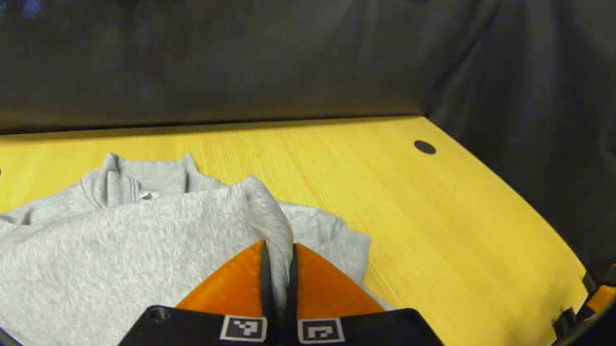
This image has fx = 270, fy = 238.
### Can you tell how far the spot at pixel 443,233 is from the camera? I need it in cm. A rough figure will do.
34 cm.

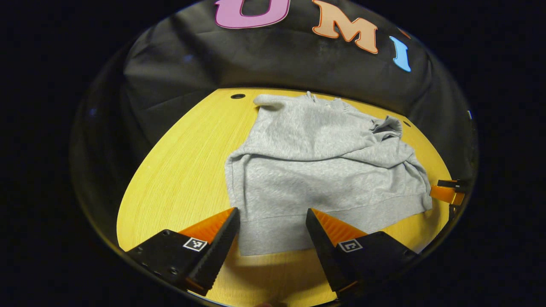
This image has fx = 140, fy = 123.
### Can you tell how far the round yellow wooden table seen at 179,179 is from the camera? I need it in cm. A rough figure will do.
18 cm.

